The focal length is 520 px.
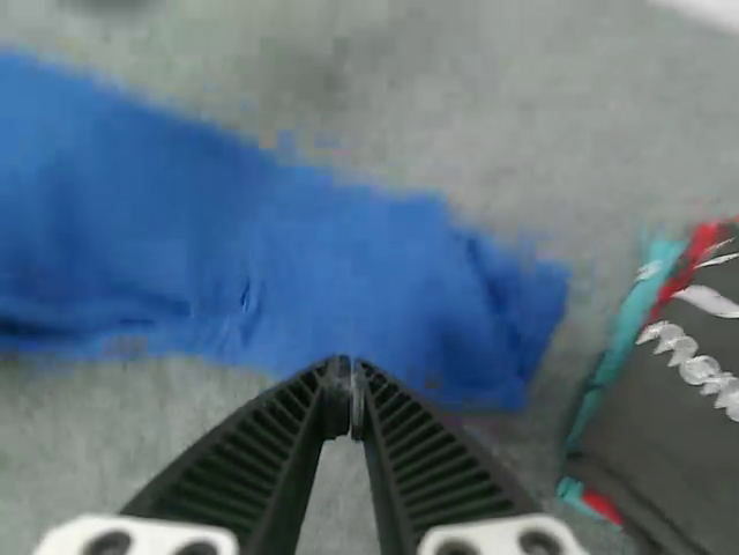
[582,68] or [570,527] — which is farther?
[582,68]

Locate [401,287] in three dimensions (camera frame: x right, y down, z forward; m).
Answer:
(0.010, 0.005, 0.262)

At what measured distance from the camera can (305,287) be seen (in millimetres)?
257

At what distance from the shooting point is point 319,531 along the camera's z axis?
23.8 cm

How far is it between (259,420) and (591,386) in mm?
231

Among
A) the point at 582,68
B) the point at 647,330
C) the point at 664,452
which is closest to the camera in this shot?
the point at 664,452

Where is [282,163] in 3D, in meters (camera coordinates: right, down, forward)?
(-0.053, -0.062, 0.282)

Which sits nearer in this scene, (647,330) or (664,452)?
(664,452)

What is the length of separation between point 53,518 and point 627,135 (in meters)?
0.38

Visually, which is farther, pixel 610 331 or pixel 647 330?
pixel 610 331

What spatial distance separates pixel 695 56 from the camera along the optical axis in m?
0.39

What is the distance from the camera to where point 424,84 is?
32.4 cm

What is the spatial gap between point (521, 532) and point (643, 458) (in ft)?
0.60

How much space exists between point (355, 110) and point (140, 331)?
0.17 meters

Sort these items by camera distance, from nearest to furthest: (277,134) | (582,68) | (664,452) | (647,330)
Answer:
1. (664,452)
2. (647,330)
3. (277,134)
4. (582,68)

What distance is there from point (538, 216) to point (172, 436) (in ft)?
0.76

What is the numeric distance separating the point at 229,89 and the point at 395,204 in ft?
0.38

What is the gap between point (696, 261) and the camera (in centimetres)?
27.1

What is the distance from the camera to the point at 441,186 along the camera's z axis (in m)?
0.30

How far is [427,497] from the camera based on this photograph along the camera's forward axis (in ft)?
0.28

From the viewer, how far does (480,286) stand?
0.879 feet

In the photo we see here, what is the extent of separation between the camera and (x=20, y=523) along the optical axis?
0.21m

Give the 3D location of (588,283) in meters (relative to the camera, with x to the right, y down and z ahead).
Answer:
(0.122, 0.003, 0.307)
